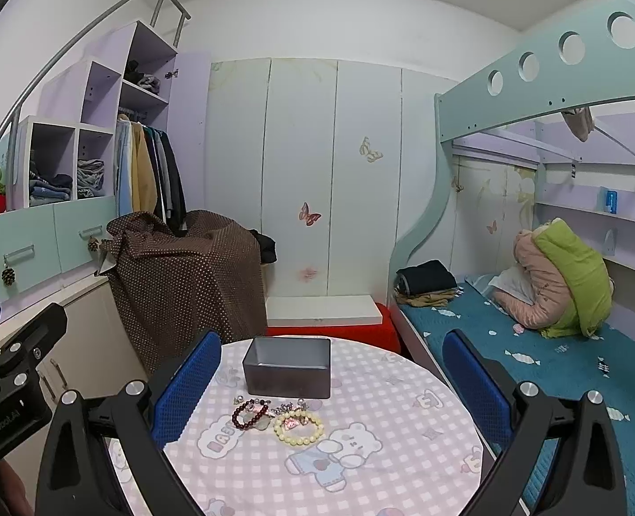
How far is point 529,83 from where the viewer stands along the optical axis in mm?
584

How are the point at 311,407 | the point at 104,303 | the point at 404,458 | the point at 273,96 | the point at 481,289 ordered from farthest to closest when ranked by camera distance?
the point at 481,289, the point at 273,96, the point at 104,303, the point at 311,407, the point at 404,458

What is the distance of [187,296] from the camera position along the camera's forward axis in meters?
0.847

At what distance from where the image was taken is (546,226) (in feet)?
3.453

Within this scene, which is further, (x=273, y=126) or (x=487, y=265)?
(x=487, y=265)

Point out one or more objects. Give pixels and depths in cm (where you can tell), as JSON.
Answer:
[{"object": "checked-cloth round desk", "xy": [376, 475], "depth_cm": 26.0}, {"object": "grey rectangular metal box", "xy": [288, 368], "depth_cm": 40.6}, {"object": "dark red bead bracelet", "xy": [249, 415]}]

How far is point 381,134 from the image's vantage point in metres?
1.444

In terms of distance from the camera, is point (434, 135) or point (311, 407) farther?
point (434, 135)

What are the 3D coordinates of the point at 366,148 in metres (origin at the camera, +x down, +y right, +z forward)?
(-0.627, 0.277, 1.465)

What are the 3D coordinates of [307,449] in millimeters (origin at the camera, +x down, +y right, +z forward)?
(265, -17, 312)

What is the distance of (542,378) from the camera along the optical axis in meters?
0.683

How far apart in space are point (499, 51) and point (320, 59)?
139.9cm

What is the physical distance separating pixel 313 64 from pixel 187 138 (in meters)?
0.851

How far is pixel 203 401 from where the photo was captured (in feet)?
1.287

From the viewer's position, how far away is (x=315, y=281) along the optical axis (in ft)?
5.414

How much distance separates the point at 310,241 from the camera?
1.593m

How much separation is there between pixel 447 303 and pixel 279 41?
6.074ft

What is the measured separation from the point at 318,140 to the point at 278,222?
0.521 meters
